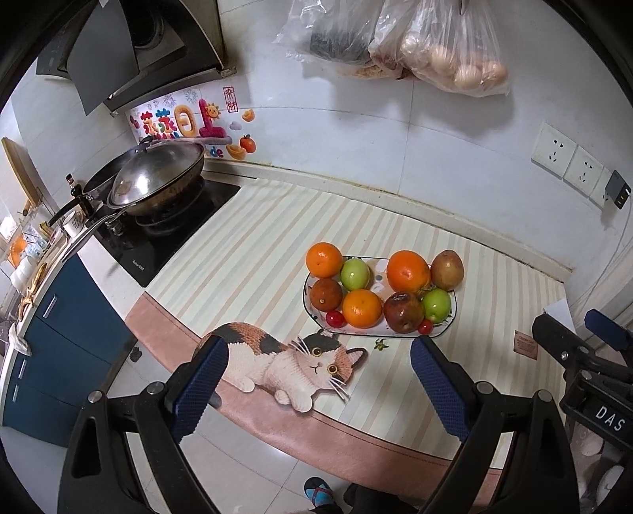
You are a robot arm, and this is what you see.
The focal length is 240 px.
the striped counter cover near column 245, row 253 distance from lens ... 51.1 centimeters
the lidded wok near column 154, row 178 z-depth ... 45.3 centimeters
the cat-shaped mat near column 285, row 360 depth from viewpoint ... 36.9 centimeters
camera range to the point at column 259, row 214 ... 58.6 centimeters
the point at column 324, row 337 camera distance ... 39.0 centimeters
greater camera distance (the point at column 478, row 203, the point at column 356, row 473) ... The point at column 478, row 203
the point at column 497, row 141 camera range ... 31.8 centimeters
